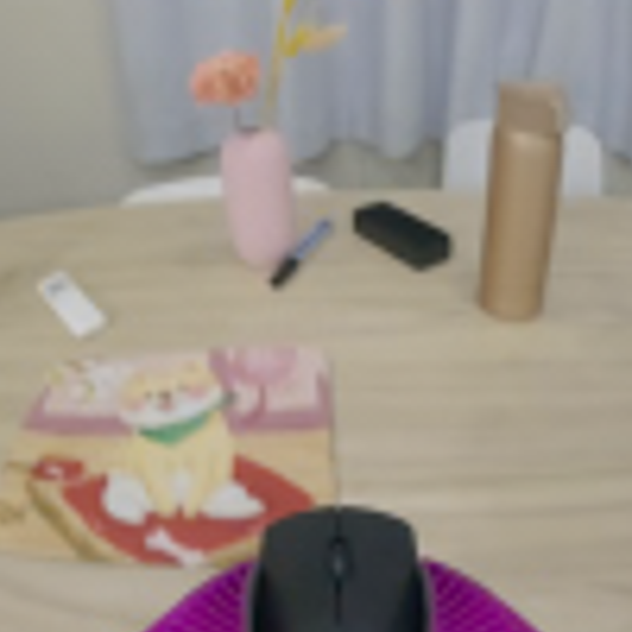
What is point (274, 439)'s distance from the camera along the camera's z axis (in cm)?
39.0

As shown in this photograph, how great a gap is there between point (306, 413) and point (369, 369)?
0.239ft

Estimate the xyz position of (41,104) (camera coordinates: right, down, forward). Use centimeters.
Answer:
(-63.9, -49.9, 110.0)

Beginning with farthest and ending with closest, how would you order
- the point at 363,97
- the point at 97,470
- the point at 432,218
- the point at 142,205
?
the point at 363,97
the point at 142,205
the point at 432,218
the point at 97,470

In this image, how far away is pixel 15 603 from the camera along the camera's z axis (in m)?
0.280

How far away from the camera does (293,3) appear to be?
435 mm

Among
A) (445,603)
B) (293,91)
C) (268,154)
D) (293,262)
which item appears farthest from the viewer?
(293,91)

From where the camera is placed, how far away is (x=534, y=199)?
42.5 centimetres

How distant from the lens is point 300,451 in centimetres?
37.8

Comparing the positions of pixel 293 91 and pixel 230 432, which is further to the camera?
pixel 293 91

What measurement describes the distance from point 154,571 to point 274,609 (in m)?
0.230

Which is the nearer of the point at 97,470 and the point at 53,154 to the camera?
the point at 97,470

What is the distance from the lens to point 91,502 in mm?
348

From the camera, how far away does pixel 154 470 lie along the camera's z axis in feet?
1.214

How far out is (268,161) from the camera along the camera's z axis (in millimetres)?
520

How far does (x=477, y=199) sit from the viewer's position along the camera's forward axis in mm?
734

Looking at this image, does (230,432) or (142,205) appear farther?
(142,205)

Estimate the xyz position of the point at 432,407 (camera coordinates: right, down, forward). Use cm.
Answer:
(8.8, 6.9, 41.0)

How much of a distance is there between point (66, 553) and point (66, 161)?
1.101 m

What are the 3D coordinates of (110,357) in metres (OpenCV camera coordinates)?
(-0.189, 0.035, 0.485)

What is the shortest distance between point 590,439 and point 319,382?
216 millimetres

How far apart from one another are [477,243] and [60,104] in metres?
0.997

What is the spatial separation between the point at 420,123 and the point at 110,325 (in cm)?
75.5
